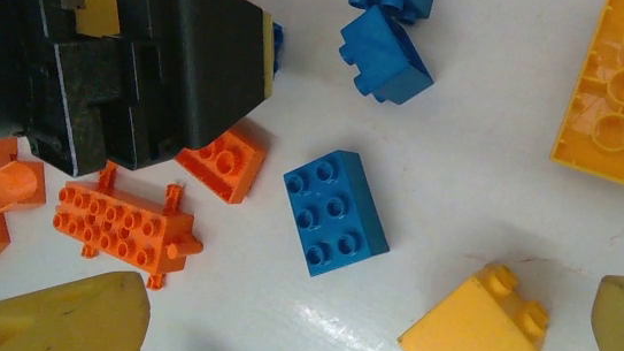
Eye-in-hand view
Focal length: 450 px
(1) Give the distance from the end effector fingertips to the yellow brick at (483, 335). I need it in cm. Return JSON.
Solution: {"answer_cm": 7.5}
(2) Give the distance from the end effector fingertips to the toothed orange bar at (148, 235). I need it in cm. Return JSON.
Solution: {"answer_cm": 18.6}
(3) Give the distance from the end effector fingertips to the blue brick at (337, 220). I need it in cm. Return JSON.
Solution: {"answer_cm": 10.0}
